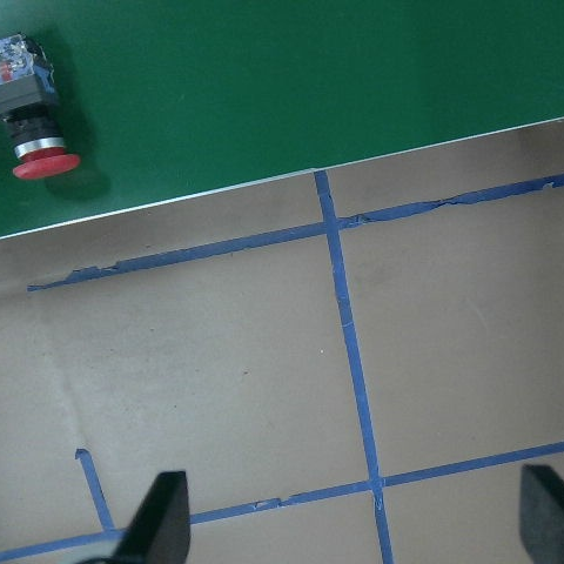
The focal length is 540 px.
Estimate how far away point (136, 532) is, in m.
0.113
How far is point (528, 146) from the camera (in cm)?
43.1
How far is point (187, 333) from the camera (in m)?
0.452
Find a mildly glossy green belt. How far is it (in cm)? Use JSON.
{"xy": [343, 69], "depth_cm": 34.6}
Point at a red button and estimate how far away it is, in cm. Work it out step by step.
Position in the image: (26, 113)
Endpoints: (0, 38), (48, 176)
Size in pixels = √((48 - 0)² + (176 - 38)²) = 146 px
Physical size ≈ 8.6 cm
Depth = focal length · physical size / size in pixels = 540 · 8.6 / 146 = 31.8 cm
